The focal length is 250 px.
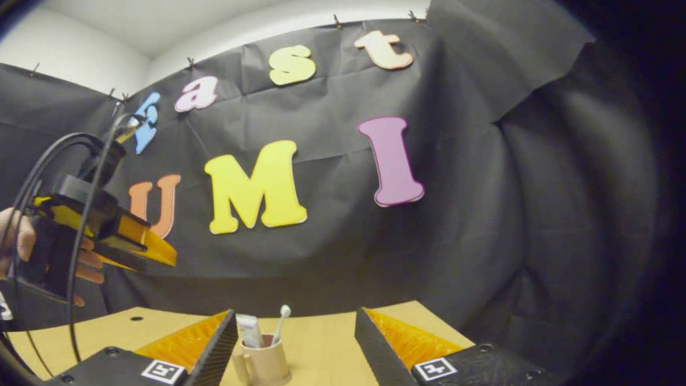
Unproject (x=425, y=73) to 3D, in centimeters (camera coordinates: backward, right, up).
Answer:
(-77.0, 33.6, 50.9)

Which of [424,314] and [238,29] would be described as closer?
[424,314]

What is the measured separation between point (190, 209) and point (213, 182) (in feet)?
0.478

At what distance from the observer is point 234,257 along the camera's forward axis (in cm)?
69.1

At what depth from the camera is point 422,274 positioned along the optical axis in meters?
0.647

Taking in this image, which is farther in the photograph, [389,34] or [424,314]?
[389,34]

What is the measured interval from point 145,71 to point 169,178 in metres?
1.906

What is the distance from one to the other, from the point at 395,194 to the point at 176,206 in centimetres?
79.1

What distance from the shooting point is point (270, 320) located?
0.627 m

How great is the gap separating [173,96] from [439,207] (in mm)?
1313

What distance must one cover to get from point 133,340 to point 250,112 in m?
1.005

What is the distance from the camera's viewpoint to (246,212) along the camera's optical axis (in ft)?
2.401

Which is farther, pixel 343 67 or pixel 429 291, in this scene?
pixel 343 67

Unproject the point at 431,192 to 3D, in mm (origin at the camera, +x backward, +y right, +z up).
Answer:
(-682, 265, 4)

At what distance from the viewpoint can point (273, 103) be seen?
2.782 feet

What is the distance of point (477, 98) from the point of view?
0.731 m

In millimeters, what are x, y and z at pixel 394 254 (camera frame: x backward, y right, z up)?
(-663, 152, -195)

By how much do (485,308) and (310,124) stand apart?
0.919 m

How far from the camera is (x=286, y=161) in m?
0.761

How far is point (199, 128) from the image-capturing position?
843mm

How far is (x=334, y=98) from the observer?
2.682ft

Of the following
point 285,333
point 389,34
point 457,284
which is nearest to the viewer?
point 285,333

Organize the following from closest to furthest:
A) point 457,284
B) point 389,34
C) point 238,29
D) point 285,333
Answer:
point 285,333
point 457,284
point 389,34
point 238,29
